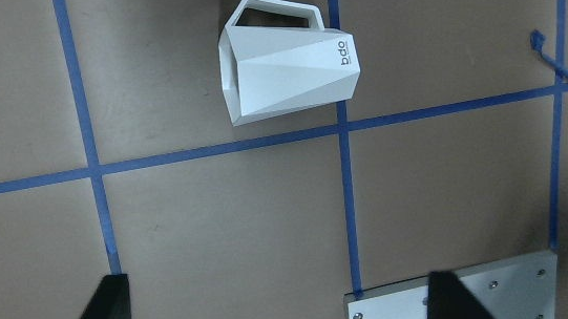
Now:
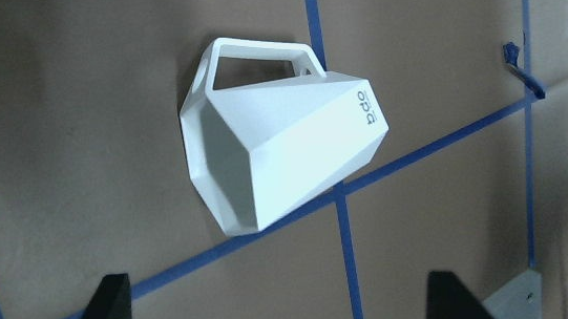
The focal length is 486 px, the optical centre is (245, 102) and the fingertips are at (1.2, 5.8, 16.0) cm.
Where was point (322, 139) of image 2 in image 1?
[298, 66]
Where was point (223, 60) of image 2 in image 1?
[250, 10]
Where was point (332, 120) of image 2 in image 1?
[310, 55]
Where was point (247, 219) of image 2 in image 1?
[238, 111]
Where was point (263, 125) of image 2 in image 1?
[254, 49]
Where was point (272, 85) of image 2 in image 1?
[275, 28]
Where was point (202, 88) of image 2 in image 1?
[227, 25]
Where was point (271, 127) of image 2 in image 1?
[259, 51]
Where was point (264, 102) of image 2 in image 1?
[260, 36]
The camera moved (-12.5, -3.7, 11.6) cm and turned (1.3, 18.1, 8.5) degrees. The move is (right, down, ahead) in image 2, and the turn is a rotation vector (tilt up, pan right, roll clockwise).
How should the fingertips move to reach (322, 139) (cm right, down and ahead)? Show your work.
In image 1: (298, 66)
Lens distortion: small
Without the rotation = (298, 66) rotated by (-1.3, -18.1, -8.5) degrees = (138, 81)
Disparity in x = 138 - 322 = -184 px
Pixels from centre = 138 - 245 = -107 px
Depth = (focal length * move right - pixels from centre * move ahead) / disparity = (486 * (-12.5) - (-107) * 11.6) / (-184) = (-6075 - (-1241.2)) / (-184) = -4833.8 / (-184) = 26.3 cm
Right of the camera = (x - centre x) * depth / focal length = (322 - 245) * 26.3 / 486 = 4.2 cm
Down from the camera = (y - centre y) * depth / focal length = (139 - 102) * 26.3 / 486 = 2.0 cm
Offset = (right, down, depth) - fingertips = (4.2, 2.0, 26.3) - (1.2, 5.8, 16.0) = (3.0, -3.8, 10.3) cm
Between the fingers? no
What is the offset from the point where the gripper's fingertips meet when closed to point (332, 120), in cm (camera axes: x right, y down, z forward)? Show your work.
In image 1: (310, 55)
Lens distortion: small
Without the rotation = (310, 55) rotated by (-1.3, -18.1, -8.5) degrees = (149, 68)
Disparity in x = 149 - 332 = -183 px
Pixels from centre = 149 - 245 = -96 px
Depth = (focal length * move right - pixels from centre * move ahead) / disparity = (486 * (-12.5) - (-96) * 11.6) / (-183) = (-6075 - (-1113.6)) / (-183) = -4961.4 / (-183) = 27.1 cm
Right of the camera = (x - centre x) * depth / focal length = (332 - 245) * 27.1 / 486 = 4.9 cm
Down from the camera = (y - centre y) * depth / focal length = (120 - 102) * 27.1 / 486 = 1.0 cm
Offset = (right, down, depth) - fingertips = (4.9, 1.0, 27.1) - (1.2, 5.8, 16.0) = (3.7, -4.8, 11.1) cm
Between the fingers? no
